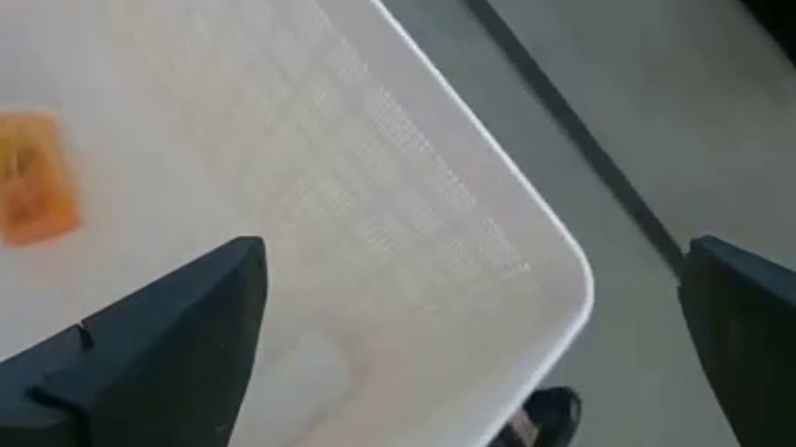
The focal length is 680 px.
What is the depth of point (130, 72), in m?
0.42
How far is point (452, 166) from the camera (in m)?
0.28
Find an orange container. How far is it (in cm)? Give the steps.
Pixel: (15, 138)
Endpoints: (6, 113), (43, 239)
Size in pixels = √((43 - 6)² + (239 - 113)²) = 131 px
True size ≈ 7.5 cm
Depth = focal length × true size / size in pixels = 680 × 7.5 / 131 = 38.9 cm
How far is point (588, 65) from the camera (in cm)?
190.3
